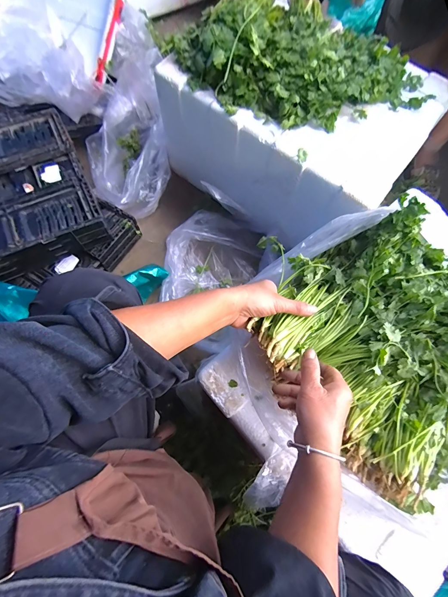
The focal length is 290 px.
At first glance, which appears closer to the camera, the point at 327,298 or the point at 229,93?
the point at 327,298

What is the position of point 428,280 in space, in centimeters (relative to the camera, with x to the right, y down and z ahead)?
(29.9, -2.6, 41.4)

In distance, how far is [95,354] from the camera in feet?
0.94

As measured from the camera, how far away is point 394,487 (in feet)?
1.25

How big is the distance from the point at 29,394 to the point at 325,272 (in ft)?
1.30

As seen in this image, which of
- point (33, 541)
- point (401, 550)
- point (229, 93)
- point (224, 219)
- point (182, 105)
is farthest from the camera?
point (224, 219)

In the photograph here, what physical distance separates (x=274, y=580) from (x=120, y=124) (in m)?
1.07

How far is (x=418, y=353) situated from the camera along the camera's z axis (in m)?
0.38

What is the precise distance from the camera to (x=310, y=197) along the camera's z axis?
2.053 ft

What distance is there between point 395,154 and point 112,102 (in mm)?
776

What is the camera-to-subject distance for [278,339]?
1.245ft

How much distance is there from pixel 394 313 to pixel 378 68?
48.3cm

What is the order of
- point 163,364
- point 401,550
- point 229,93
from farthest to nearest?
point 229,93
point 401,550
point 163,364

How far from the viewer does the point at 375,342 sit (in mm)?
392

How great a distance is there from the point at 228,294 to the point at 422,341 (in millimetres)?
269

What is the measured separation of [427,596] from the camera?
357 mm

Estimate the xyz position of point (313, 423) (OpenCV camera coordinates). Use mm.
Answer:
(97, 136, 303)

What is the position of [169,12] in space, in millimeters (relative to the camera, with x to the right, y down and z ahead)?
(-203, -1070, 1143)

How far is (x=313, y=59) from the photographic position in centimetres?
55.8

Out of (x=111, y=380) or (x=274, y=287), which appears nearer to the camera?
(x=111, y=380)

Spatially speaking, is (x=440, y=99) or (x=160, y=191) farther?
(x=160, y=191)

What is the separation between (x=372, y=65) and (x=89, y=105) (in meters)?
0.76

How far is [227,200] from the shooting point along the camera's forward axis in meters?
0.73
